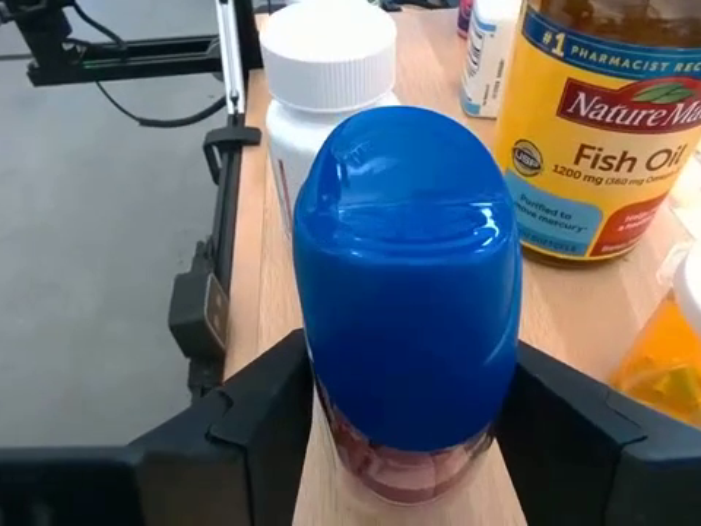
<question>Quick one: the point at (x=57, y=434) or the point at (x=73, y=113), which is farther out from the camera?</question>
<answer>The point at (x=73, y=113).</answer>
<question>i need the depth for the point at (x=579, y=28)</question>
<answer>13.8 cm.</answer>
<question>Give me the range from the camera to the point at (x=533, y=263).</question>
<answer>19.9 cm.</answer>
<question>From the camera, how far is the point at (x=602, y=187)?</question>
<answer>16.8 cm.</answer>
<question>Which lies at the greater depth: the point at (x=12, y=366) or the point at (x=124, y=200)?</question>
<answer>The point at (x=124, y=200).</answer>
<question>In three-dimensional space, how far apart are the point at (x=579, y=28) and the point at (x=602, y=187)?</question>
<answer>5.7 cm.</answer>
